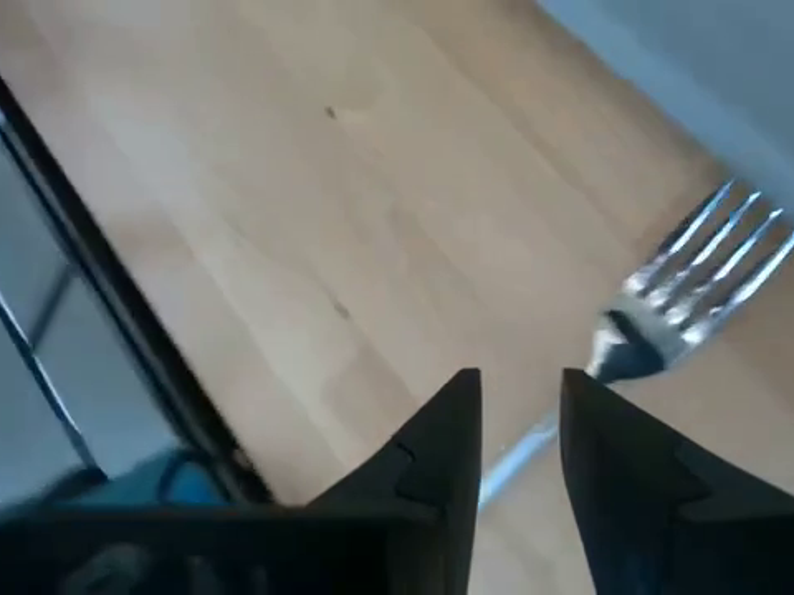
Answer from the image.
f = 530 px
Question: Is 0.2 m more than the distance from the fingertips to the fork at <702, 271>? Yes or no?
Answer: Yes

